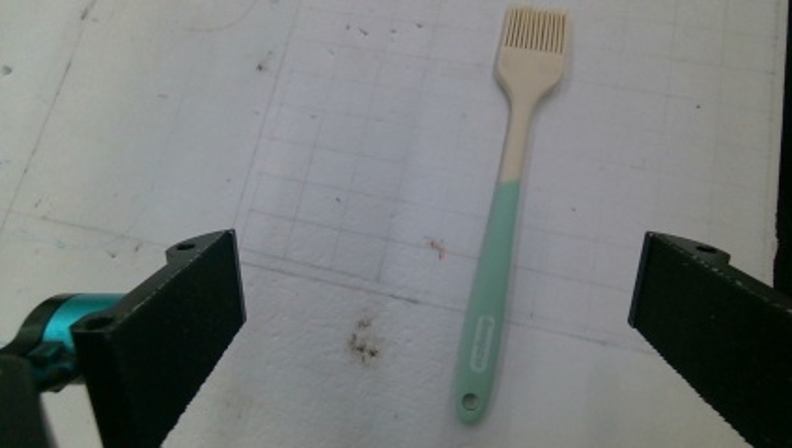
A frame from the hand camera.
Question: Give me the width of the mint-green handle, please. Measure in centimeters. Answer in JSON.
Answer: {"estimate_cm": 1.6}

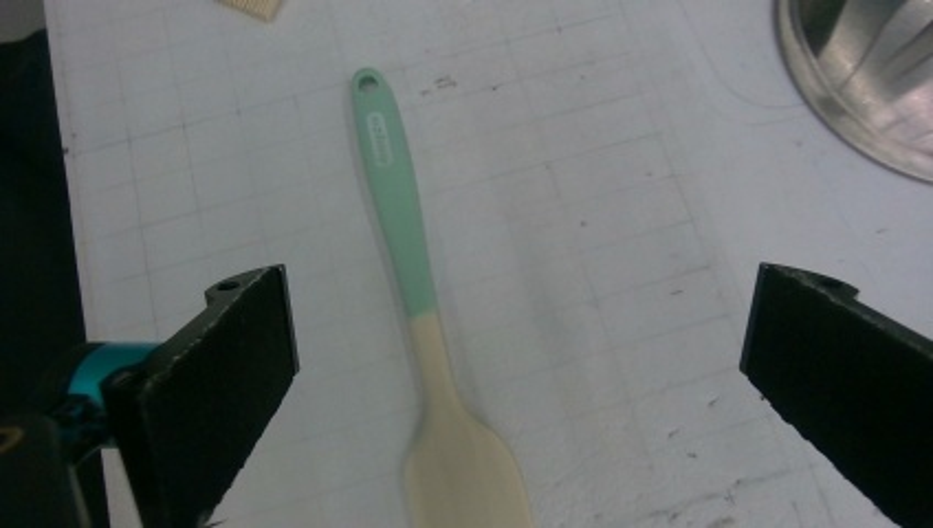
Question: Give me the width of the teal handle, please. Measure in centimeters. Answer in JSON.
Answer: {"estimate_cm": 1.7}

